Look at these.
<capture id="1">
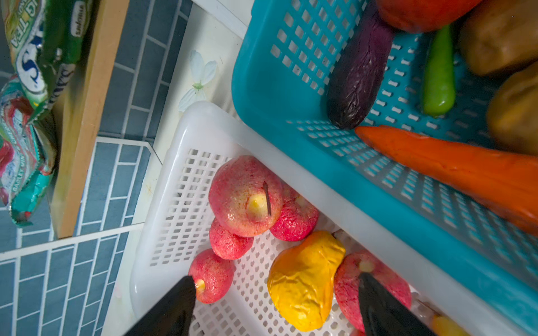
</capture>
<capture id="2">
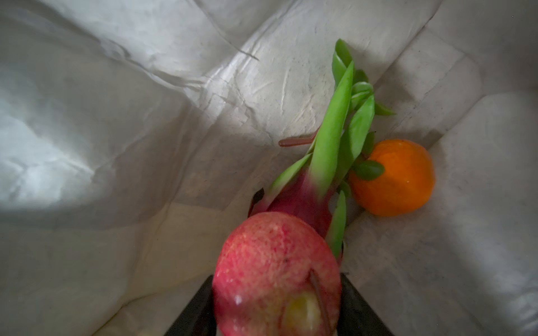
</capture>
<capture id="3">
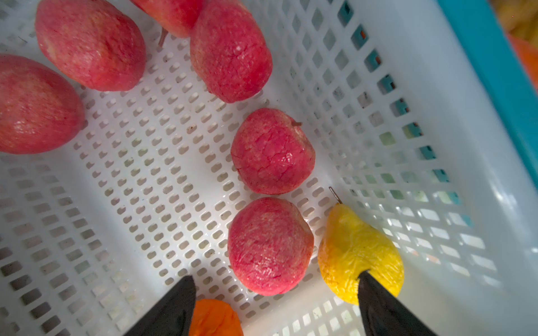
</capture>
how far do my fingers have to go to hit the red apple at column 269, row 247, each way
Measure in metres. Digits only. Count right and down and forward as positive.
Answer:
(0.00, 0.00, 0.02)
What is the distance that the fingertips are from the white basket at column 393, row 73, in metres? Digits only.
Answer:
0.10
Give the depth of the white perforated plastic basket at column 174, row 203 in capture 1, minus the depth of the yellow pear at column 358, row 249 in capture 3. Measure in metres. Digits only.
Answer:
0.10
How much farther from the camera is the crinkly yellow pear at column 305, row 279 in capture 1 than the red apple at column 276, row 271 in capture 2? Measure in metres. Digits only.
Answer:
0.09
